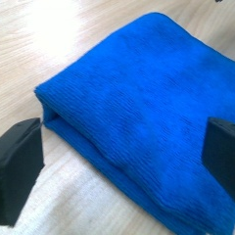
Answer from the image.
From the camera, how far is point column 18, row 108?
165 mm

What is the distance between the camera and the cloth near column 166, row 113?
153 mm

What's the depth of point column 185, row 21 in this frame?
251 mm

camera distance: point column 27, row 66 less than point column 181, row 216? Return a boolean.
False

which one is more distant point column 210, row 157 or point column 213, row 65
Point column 213, row 65

